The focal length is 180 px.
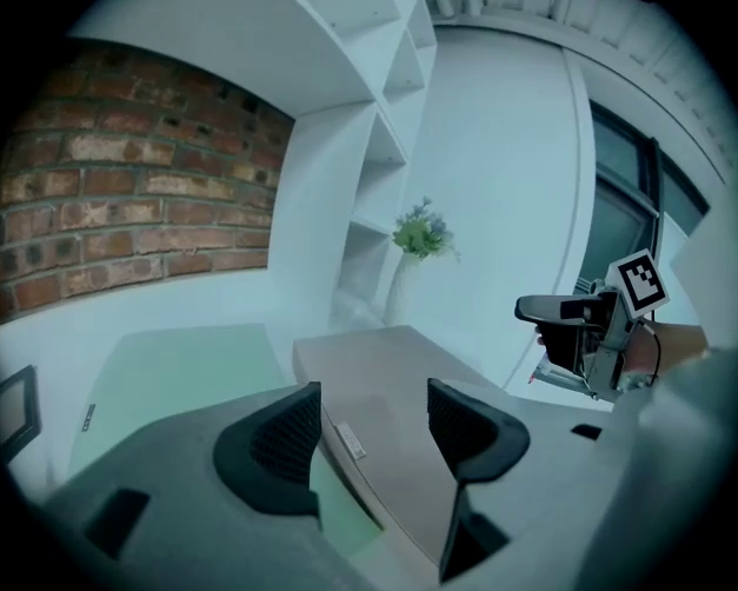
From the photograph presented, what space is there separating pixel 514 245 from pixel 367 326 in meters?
0.743

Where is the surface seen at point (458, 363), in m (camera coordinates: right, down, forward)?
(0.154, 0.117, 0.277)

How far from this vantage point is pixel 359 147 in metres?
0.282

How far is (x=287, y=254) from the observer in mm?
404

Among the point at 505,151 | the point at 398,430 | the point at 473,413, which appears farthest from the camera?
the point at 505,151

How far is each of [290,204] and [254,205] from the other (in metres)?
0.139

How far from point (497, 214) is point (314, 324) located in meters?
0.847

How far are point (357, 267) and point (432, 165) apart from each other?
58.5 cm

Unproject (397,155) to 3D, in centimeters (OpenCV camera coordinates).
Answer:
(8.4, -42.1, 45.2)

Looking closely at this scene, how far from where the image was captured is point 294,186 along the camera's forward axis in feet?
1.175

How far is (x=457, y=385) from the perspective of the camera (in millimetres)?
99

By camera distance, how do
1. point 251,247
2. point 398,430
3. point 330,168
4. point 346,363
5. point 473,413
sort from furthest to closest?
1. point 251,247
2. point 330,168
3. point 346,363
4. point 398,430
5. point 473,413

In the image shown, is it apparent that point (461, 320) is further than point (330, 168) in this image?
Yes

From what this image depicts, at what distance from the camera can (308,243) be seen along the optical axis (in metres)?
0.371

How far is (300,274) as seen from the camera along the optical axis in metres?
0.398

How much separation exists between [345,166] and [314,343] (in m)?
0.327

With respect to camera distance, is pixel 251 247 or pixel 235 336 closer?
pixel 235 336

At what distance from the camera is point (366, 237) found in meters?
0.585

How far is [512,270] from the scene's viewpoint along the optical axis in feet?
2.193

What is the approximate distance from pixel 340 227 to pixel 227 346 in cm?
28.1

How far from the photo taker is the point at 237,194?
356 mm

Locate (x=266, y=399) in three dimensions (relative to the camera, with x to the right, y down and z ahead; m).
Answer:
(-0.054, 0.054, 0.078)
